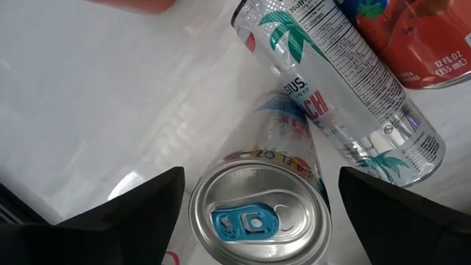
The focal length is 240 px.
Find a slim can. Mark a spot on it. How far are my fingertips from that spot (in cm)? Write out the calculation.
Where the fingertips would meet: at (259, 176), depth ≈ 11.0 cm
Slim can: at (298, 33), depth ≈ 13.7 cm
Ahead = object depth - fingertip depth = 13.7 - 11.0 = 2.7 cm
Right of the fingertips ≈ 2.5 cm
Down from the fingertips ≈ -7.7 cm
Straight-line distance = √(ahead² + right² + down²) = √(2.7² + 2.5² + (-7.7)²) = 8.5 cm
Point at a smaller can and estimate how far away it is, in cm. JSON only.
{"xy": [416, 30], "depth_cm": 11.9}
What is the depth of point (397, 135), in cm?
14.5
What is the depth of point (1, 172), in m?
0.312
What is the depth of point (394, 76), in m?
0.144
